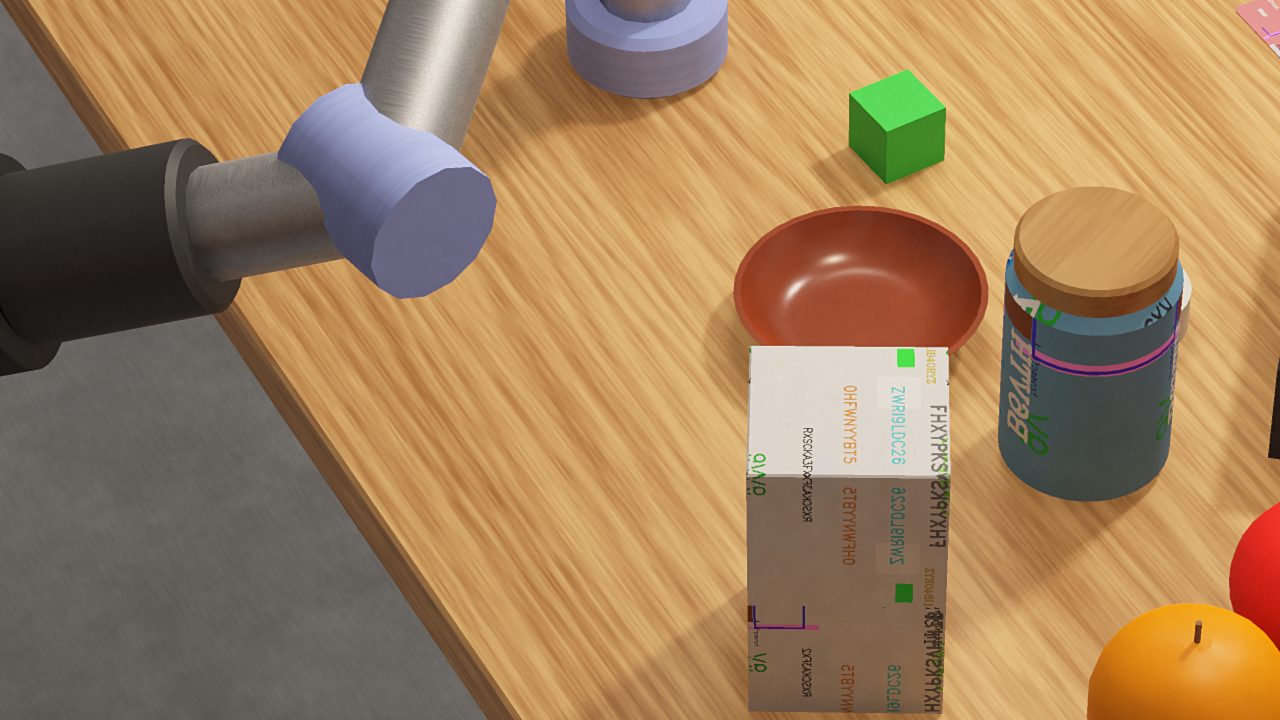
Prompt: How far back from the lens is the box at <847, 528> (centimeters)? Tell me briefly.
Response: Approximately 162 centimeters.

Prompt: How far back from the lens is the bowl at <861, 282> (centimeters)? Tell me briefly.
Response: Approximately 187 centimeters.

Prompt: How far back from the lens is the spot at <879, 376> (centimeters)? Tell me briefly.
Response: Approximately 164 centimeters.

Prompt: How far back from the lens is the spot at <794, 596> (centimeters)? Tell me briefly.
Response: Approximately 165 centimeters.

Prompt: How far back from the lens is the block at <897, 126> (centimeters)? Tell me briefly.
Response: Approximately 190 centimeters.

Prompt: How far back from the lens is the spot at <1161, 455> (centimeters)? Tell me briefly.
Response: Approximately 177 centimeters.

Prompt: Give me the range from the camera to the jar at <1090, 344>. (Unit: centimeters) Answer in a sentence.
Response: The camera is 171 centimeters from the jar at <1090, 344>.

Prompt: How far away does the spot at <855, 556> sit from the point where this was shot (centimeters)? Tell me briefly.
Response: Maybe 163 centimeters.

